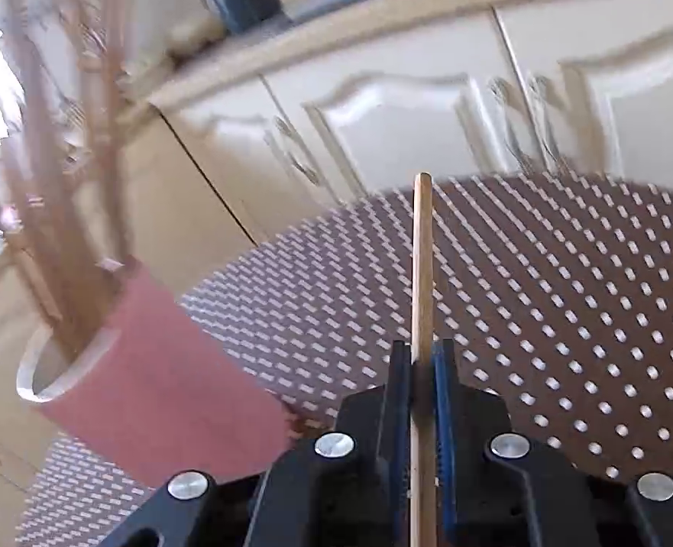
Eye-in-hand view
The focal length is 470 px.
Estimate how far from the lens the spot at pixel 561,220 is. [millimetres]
229 millimetres.
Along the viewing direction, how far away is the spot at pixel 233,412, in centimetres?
About 19.8 centimetres from the camera.
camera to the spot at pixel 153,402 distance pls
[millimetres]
The depth is 170 millimetres.
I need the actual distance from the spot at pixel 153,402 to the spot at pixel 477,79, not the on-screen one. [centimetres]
Roughly 48.9 centimetres.
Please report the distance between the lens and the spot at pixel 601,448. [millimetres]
Around 142 millimetres.
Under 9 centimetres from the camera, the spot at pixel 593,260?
Nope.
